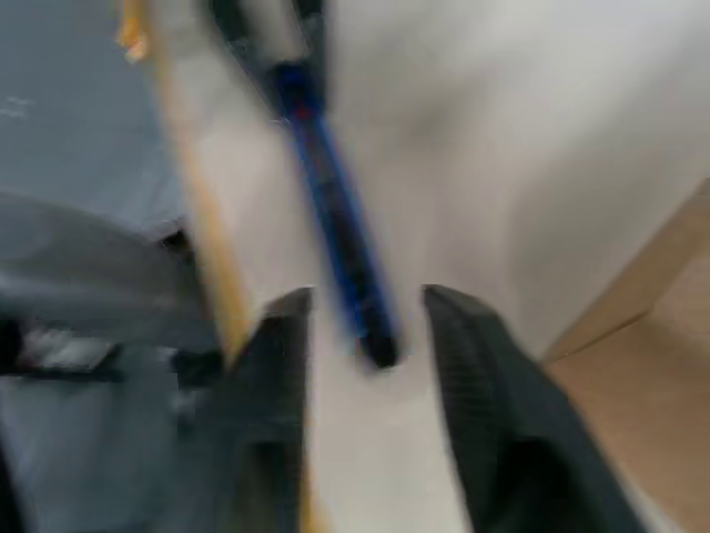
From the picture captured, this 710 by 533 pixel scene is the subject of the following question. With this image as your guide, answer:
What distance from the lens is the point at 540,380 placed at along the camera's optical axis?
0.215 feet

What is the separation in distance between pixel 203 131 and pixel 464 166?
97mm

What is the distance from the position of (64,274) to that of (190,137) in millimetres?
214

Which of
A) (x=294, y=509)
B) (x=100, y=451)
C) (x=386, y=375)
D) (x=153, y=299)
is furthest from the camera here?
(x=100, y=451)

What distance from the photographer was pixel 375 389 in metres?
0.122

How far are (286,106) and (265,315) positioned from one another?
0.347 ft

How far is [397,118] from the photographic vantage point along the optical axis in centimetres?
16.6

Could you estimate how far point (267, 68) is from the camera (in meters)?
0.165

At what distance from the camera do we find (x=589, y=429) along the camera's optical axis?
0.061 meters

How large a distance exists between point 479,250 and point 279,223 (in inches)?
2.64

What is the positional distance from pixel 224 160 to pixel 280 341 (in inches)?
4.10

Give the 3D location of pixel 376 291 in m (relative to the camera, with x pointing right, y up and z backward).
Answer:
(0.009, -0.009, -0.136)

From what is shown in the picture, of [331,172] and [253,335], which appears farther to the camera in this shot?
[331,172]

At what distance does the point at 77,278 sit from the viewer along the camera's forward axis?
32.1 centimetres

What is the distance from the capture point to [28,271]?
0.953ft

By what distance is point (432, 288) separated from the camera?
3.76 inches

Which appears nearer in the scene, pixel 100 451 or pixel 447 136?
pixel 447 136

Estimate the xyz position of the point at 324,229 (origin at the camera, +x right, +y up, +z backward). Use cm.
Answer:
(-0.8, 1.1, -14.5)

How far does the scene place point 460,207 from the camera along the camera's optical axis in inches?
5.88

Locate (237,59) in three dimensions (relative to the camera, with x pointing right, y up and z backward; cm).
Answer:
(-4.1, 7.5, -16.2)

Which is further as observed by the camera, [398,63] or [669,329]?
[398,63]

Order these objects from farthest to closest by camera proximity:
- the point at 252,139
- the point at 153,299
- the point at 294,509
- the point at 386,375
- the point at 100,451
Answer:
the point at 100,451 > the point at 153,299 > the point at 252,139 > the point at 386,375 > the point at 294,509

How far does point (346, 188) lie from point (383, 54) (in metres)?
0.066
